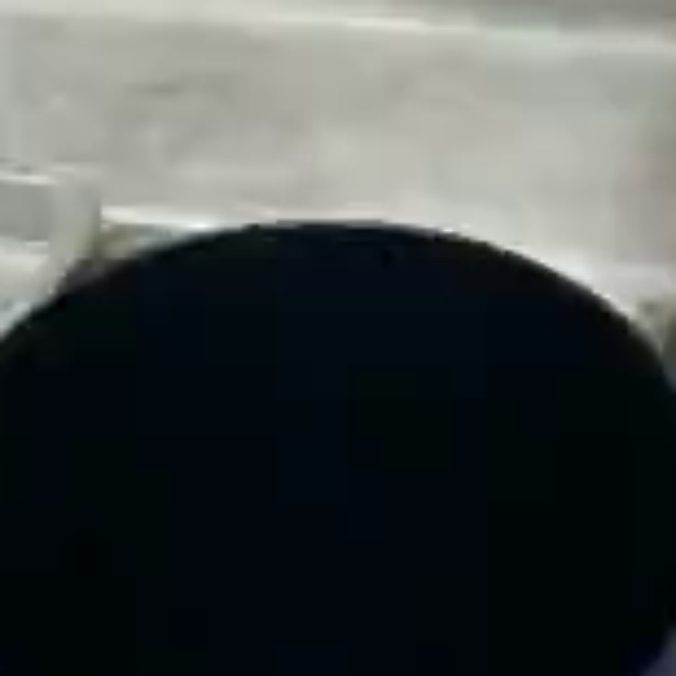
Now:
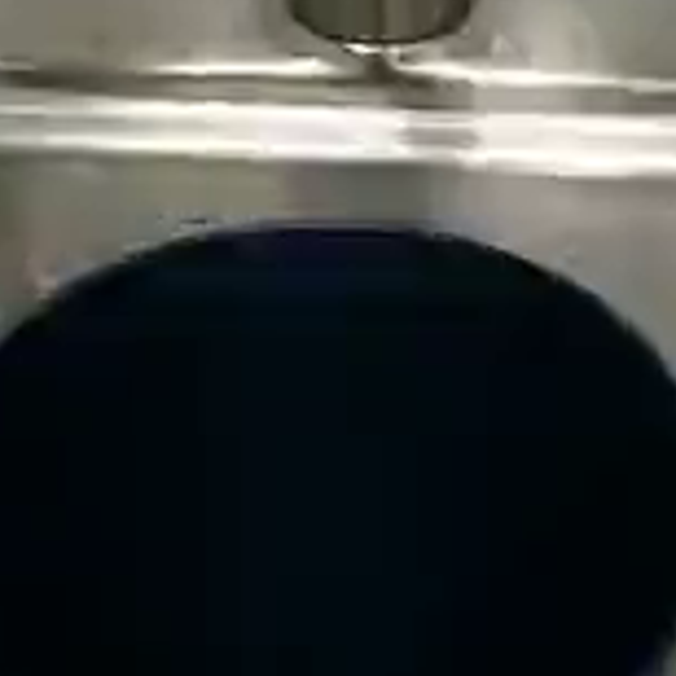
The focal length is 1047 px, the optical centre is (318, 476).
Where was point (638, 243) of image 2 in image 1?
out of view
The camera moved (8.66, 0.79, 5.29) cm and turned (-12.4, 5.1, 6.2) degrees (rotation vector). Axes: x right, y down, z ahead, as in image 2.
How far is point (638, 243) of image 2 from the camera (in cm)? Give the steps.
In image 1: out of view, so can't triangulate
Depth ≈ 30.7 cm
